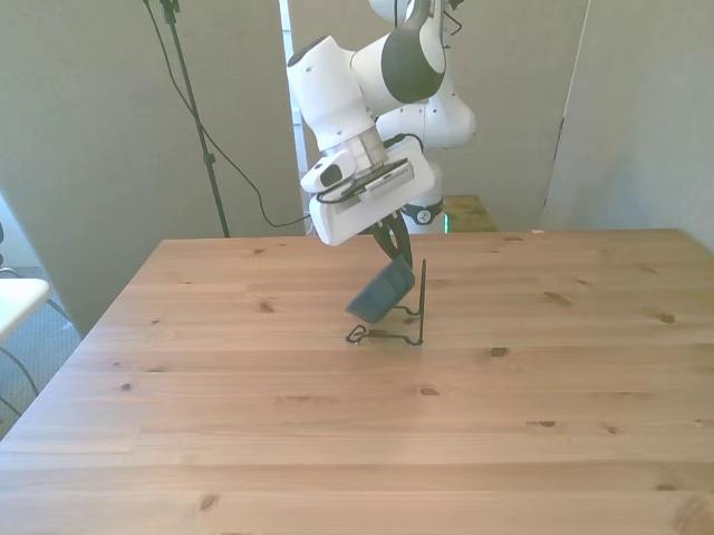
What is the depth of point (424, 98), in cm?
60.1
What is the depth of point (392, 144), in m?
0.655
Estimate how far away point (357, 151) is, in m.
0.596
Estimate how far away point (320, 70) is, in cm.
56.0
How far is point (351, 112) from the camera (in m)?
0.585
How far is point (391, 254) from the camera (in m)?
0.691
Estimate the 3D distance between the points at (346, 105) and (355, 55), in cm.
10.6
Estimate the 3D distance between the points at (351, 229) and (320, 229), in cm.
4.6
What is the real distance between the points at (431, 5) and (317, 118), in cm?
23.3
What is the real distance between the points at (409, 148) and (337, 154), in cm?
12.1
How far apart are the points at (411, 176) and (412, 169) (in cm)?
1.0
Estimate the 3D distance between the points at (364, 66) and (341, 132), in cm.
10.1
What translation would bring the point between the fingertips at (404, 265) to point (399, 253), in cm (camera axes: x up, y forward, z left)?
1.9, -2.0, 0.9
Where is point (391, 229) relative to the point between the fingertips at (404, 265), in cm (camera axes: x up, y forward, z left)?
5.6, -3.0, 2.4
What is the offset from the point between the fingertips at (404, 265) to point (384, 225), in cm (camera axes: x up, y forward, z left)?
6.1, -3.9, 3.5
